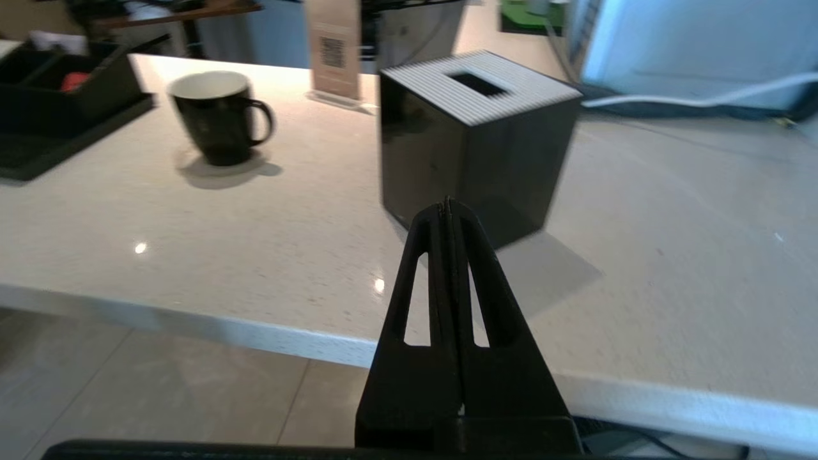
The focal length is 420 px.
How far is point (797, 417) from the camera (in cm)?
29.5
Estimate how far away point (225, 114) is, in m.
0.47
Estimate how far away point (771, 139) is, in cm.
60.2
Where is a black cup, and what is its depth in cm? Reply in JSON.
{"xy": [217, 121], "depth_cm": 47.0}
